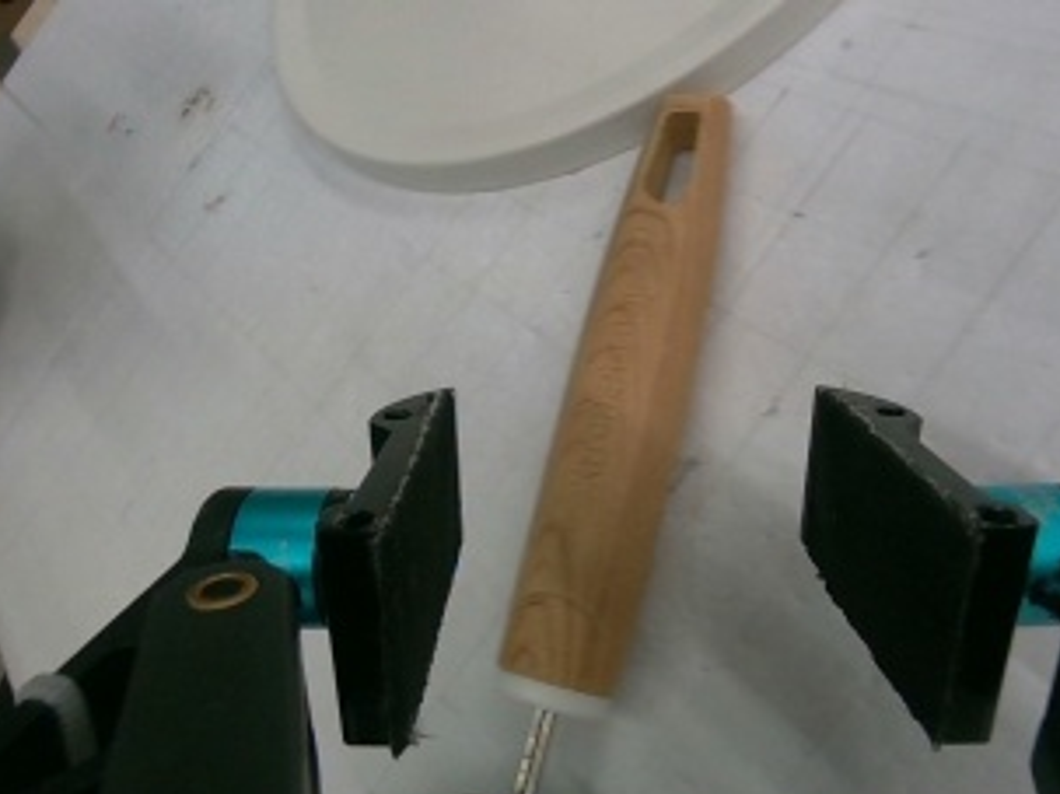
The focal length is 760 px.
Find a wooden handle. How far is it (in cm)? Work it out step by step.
Location: (620, 428)
Edge pixels: (555, 687), (702, 100)
Apparent size = √((702 − 555)² + (687 − 100)²) = 605 px
Real size ≈ 11.7 cm
Depth = focal length × real size ÷ apparent size = 760 × 11.7 ÷ 605 = 14.7 cm
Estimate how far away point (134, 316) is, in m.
0.25
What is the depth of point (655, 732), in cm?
12.9
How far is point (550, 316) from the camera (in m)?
0.17
